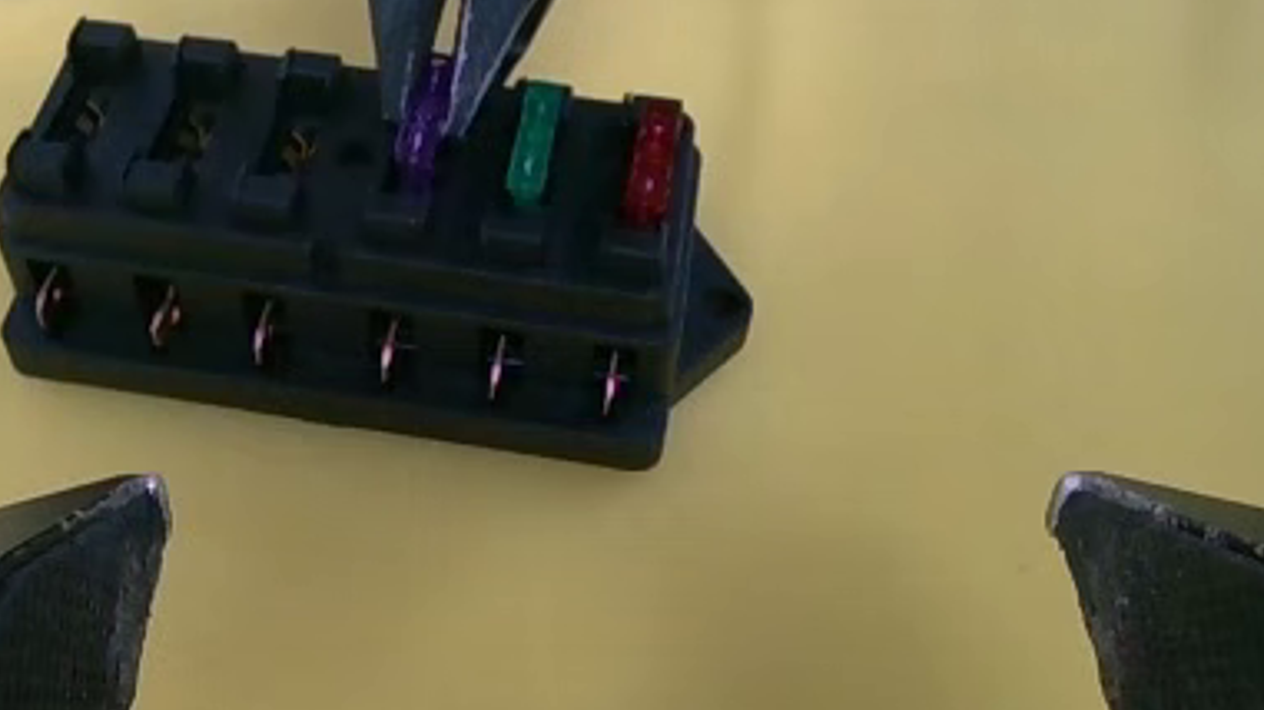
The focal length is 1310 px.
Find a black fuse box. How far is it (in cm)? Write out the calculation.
Location: (210, 227)
Endpoints: (1, 186), (749, 301)
Size in pixels = √((749 - 1)² + (301 - 186)²) = 757 px
Actual size ≈ 10.6 cm
Depth = focal length × actual size / size in pixels = 1310 × 10.6 / 757 = 18.3 cm
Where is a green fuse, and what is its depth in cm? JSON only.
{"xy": [542, 101], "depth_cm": 17.3}
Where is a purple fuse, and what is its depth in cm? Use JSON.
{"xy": [416, 150], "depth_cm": 17.2}
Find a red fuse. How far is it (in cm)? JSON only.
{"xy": [645, 200], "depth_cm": 16.5}
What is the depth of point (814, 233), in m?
0.20
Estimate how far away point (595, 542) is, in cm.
17.5
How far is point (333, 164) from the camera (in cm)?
17.7
